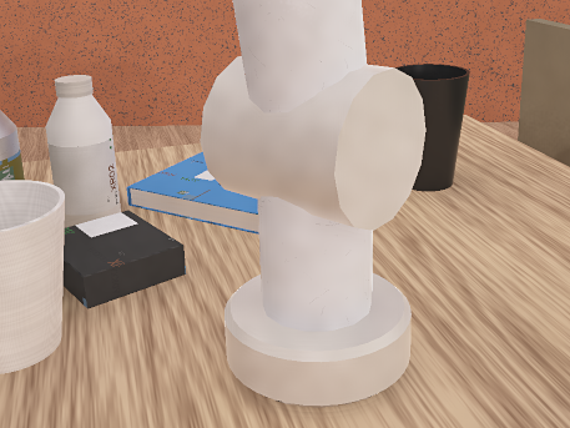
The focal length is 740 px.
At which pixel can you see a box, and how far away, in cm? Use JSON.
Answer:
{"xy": [117, 257], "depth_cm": 52.8}

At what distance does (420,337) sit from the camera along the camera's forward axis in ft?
1.53

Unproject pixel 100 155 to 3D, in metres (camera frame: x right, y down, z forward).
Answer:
(-0.155, -0.049, 0.618)

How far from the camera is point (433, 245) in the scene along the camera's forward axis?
0.59 meters

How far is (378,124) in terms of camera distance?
36.5 cm

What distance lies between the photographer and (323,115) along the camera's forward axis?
35.0 cm

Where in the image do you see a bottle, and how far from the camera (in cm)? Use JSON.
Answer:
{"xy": [82, 152], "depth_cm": 60.9}

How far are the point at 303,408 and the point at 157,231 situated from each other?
214 millimetres

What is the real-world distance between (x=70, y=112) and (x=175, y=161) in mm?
209

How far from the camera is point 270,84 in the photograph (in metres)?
0.36

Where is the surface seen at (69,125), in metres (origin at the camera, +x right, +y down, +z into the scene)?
(-0.177, -0.073, 0.602)

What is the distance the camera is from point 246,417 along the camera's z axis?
0.40 meters

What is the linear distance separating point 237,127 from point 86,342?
18.6 cm

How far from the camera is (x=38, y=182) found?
1.553 ft

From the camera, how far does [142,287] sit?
53.5cm
